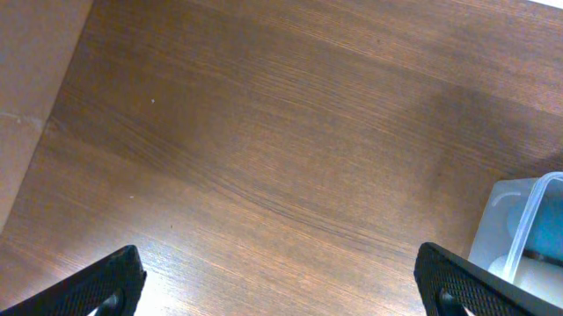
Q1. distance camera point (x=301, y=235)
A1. 42.1 centimetres

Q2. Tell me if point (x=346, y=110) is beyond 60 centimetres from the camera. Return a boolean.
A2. false

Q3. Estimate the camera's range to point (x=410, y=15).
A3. 42.5 centimetres

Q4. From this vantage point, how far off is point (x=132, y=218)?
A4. 45.4 centimetres

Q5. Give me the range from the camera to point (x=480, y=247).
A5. 37.4 centimetres

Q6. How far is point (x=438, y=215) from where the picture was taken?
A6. 40.1 centimetres

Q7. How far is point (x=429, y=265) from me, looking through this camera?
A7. 8.8 centimetres

